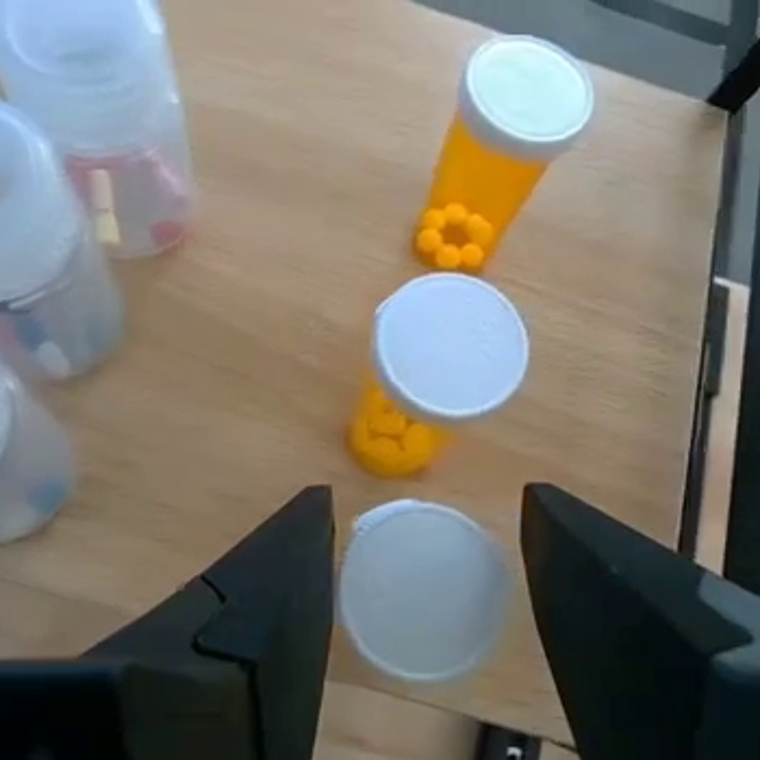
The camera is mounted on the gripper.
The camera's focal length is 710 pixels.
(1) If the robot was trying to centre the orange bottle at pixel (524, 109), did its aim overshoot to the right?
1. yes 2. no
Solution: 2
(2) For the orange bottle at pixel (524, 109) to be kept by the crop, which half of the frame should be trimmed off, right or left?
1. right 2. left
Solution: 2
